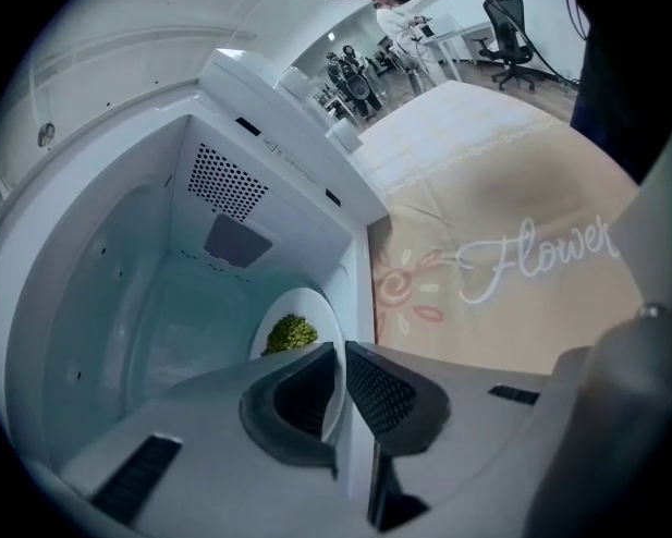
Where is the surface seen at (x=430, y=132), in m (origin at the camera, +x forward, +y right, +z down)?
(0.218, 0.171, -0.245)

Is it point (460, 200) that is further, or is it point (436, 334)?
point (460, 200)

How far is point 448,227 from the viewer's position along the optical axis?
151 mm

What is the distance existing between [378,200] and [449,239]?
0.089 meters

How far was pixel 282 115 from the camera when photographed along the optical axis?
3.99 inches

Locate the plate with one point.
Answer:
[313,309]

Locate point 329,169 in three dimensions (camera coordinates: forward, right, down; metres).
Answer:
(0.146, -0.006, -0.098)

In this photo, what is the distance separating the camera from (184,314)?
0.692 ft

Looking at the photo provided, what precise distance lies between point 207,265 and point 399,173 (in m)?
0.354

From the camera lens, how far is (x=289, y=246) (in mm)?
187

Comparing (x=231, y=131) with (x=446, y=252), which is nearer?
(x=231, y=131)

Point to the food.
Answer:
(290, 334)

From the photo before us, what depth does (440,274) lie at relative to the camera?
0.140m

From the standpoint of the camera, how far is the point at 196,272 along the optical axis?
9.32 inches

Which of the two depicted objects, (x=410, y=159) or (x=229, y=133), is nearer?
(x=229, y=133)

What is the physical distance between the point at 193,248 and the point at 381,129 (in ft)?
1.658

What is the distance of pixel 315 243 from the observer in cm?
17.6

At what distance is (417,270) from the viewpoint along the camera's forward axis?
0.159 m

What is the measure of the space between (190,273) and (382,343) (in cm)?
31.4
